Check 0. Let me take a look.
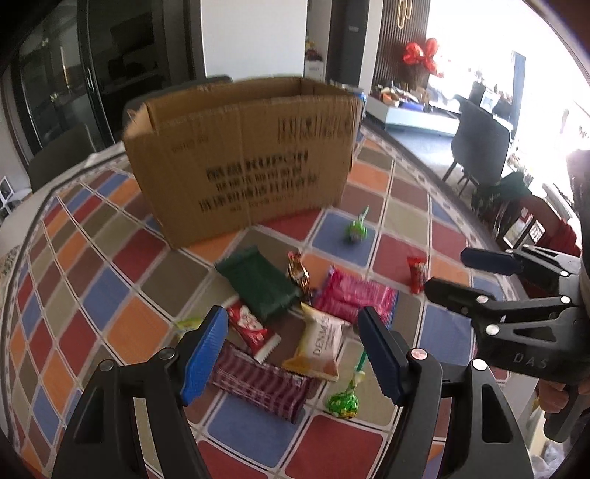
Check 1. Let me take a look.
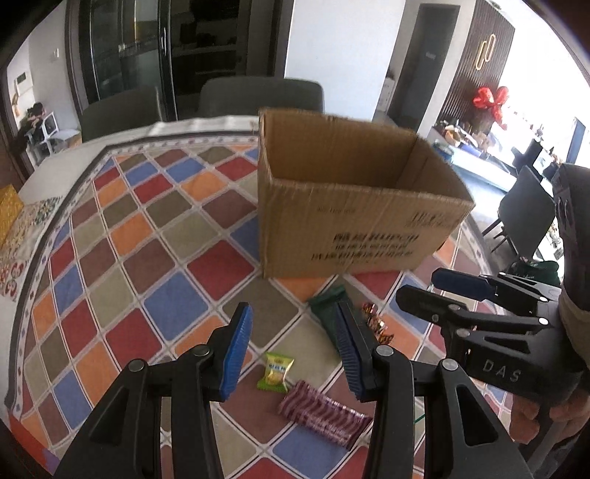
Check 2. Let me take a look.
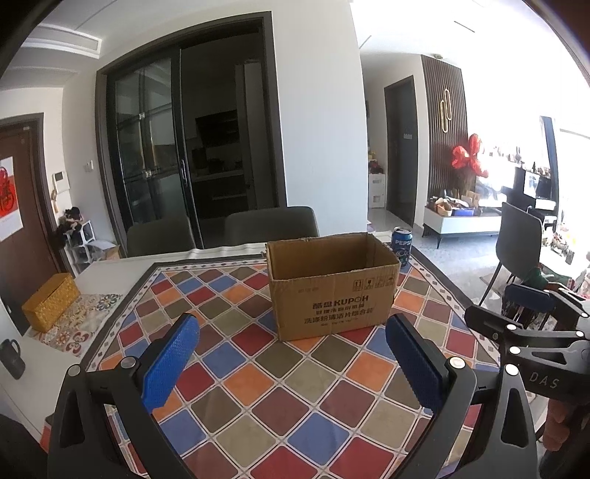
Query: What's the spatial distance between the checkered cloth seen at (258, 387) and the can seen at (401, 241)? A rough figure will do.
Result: 20 inches
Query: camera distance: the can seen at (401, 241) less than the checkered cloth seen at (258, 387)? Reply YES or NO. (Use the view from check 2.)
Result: NO
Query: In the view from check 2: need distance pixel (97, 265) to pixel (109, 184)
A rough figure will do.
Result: 42 inches
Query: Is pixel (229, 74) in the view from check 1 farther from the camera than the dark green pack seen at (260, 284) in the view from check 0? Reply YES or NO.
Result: YES
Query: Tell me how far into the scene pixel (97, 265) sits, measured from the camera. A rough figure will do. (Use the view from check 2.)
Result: 31 inches
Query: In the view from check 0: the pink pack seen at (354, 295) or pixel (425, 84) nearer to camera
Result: the pink pack seen at (354, 295)
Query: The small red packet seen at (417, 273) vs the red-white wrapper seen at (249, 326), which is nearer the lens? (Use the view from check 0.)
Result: the red-white wrapper
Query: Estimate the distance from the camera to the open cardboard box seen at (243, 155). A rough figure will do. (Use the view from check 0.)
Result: 7 inches
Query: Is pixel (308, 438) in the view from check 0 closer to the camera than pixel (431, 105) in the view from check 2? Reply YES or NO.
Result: YES
